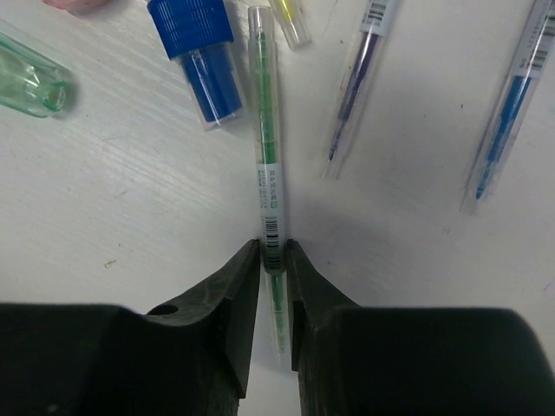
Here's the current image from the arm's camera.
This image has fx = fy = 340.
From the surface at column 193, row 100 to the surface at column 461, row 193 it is 4.4 in.
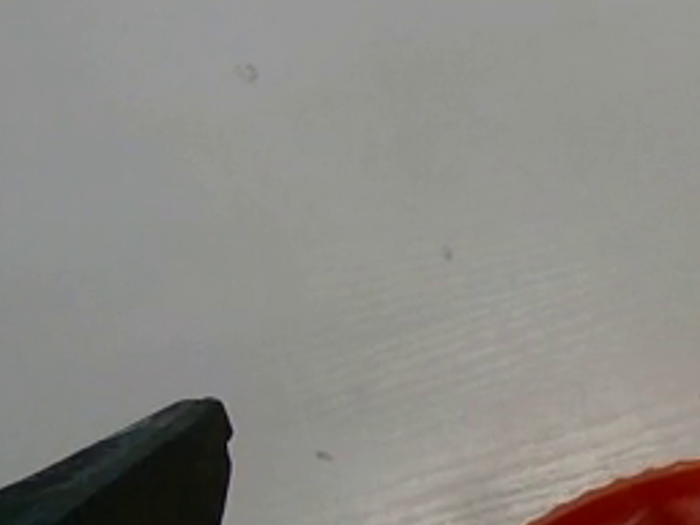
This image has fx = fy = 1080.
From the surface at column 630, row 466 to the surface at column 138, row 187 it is 6.4 in.
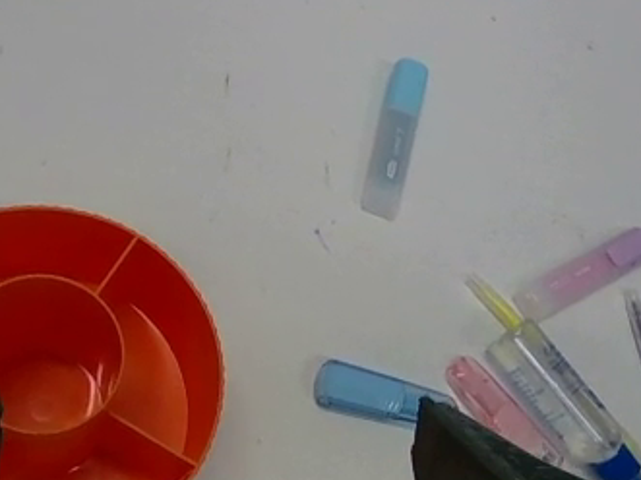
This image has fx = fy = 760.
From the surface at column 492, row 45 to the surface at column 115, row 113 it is 11.4 in.
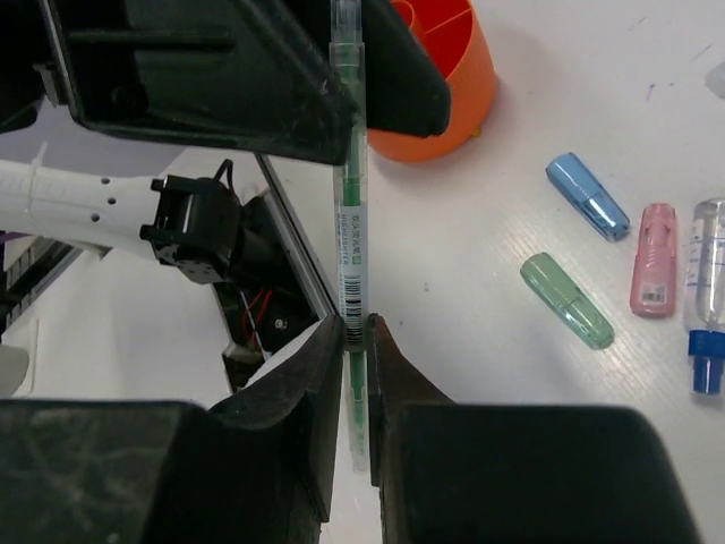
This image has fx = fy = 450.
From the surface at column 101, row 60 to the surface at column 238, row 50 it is 2.0 in.
